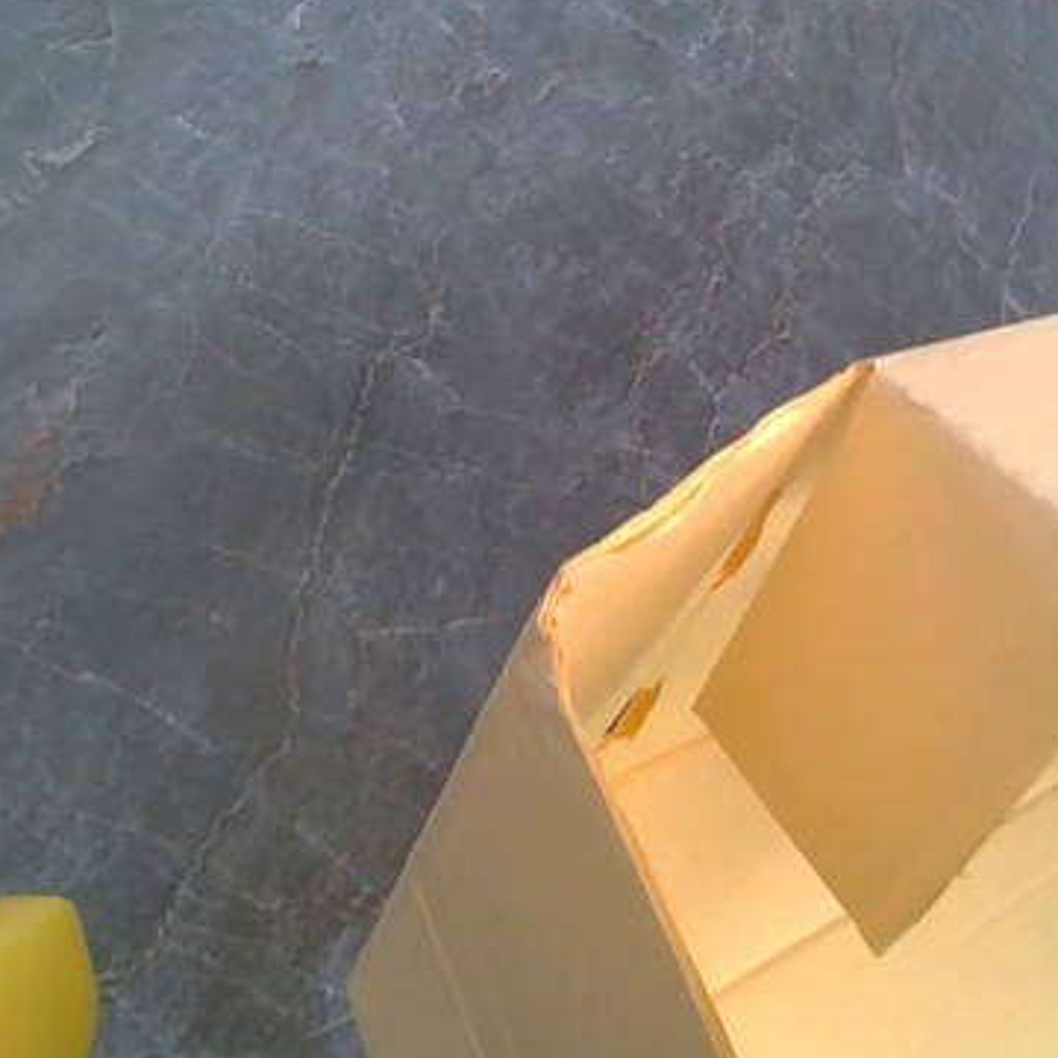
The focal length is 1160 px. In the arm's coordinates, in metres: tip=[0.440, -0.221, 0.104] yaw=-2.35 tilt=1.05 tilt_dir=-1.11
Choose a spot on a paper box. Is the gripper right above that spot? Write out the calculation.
Paper box: at (821, 847)
Spot straight below the gripper: (629, 953)
Gap right in the image ≈ 0.027 m
Gap up in the image ≈ 0.014 m
Image right, in the arm's axes = (cos(yaw), sin(yaw)) = (cos(-2.35), sin(-2.35)) = (-0.703, -0.711)
Image up, in the arm's axes = (-sin(yaw), cos(yaw)) = (0.711, -0.703)
Move = gap right × image right + gap up × image up = 0.027 × (-0.703, -0.711) + 0.014 × (0.711, -0.703) = (-0.009, -0.029) m
Goal = tip + move = (0.440, -0.221) + (-0.009, -0.029) = (0.431, -0.250) m
Distance to move = √((-0.009)² + (-0.029)²) = 0.030 m
Lined up (within 0.02 m)? 0.030 ≥ 0.02, so no
